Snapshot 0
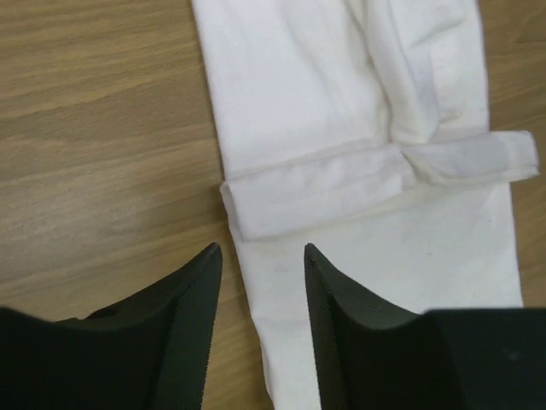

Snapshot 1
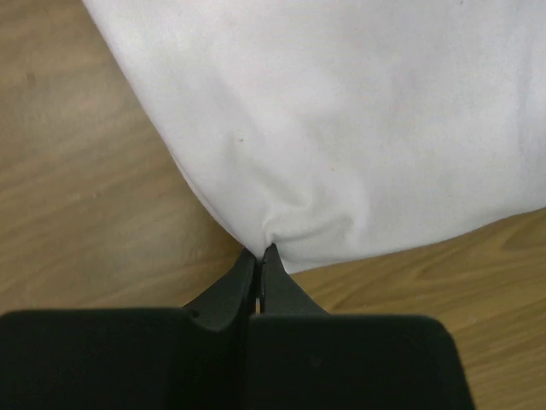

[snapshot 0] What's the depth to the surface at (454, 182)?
approximately 24.6 centimetres
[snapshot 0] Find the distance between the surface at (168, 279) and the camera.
approximately 10.2 centimetres
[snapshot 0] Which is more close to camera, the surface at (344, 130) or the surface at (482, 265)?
the surface at (344, 130)
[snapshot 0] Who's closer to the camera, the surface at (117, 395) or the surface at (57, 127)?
the surface at (117, 395)
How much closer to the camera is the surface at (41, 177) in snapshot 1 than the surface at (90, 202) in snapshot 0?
7.4 centimetres
